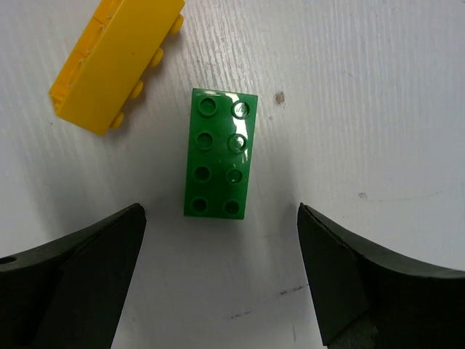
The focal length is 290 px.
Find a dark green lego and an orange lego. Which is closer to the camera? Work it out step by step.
Dark green lego: pixel (222, 153), depth ≈ 13.8 cm
Orange lego: pixel (116, 62), depth ≈ 10.7 cm
Comparison: 10.7 < 13.8
Answer: orange lego
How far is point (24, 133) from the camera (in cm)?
13.7
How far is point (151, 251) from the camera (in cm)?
15.7
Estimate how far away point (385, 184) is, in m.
0.16
